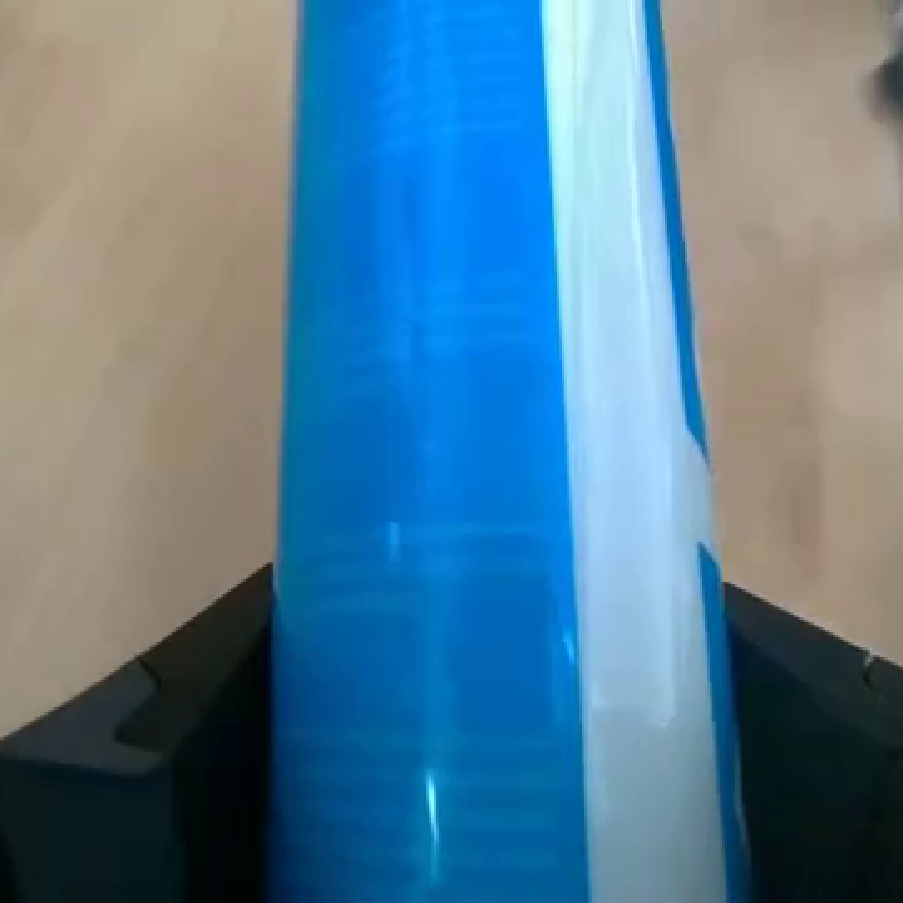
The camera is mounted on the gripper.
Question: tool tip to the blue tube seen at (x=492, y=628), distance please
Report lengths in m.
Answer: ~0.043 meters.

